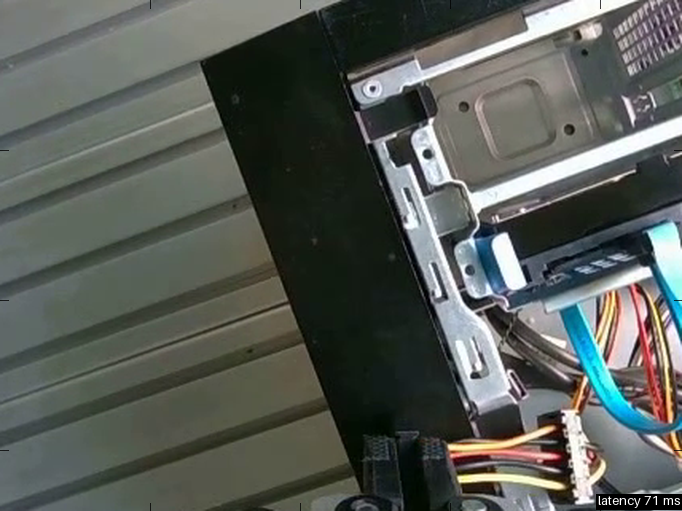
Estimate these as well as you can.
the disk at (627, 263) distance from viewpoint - 7.3in
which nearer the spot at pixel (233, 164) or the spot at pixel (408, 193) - the spot at pixel (408, 193)
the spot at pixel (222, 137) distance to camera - 13.8in
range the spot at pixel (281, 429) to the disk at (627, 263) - 9.1in
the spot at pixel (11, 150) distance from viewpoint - 14.2in
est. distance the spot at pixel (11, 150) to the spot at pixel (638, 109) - 13.5in
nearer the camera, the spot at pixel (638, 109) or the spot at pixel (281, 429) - the spot at pixel (638, 109)
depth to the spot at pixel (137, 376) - 14.3in
